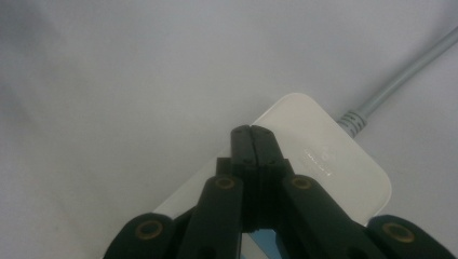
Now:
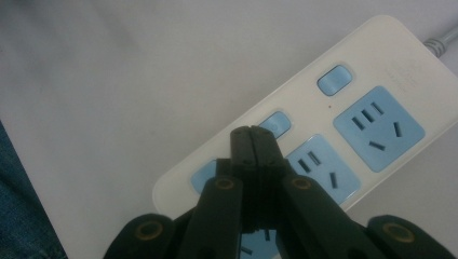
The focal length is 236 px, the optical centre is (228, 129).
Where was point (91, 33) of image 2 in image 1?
out of view
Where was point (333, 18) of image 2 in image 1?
[254, 84]
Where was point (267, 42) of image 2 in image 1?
[184, 114]
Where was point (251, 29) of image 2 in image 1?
[166, 100]
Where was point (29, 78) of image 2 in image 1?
out of view
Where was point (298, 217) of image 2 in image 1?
on the gripper
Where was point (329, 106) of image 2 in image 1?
hidden
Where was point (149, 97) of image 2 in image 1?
[53, 186]
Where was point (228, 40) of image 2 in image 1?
[141, 114]
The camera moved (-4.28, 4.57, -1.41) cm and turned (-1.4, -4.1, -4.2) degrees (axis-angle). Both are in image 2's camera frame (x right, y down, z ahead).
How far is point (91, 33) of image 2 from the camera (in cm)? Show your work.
In image 1: out of view, so can't triangulate
Estimated depth ~ 17.2 cm
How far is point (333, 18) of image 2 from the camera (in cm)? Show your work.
In image 1: (254, 84)
Lens distortion: small
Without the rotation = (254, 84) rotated by (1.4, 4.1, 4.2) degrees = (275, 80)
Shift in y = 80 - 18 = 62 px
Pixels from centre = 80 - 129 = -49 px
Depth = (focal length * move down - pixels from centre * move ahead) / shift = (236 * 4.57 - (-49) * (-1.41)) / 62 = (1078.52 - 69.09) / 62 = 1009.43 / 62 = 16.3 cm
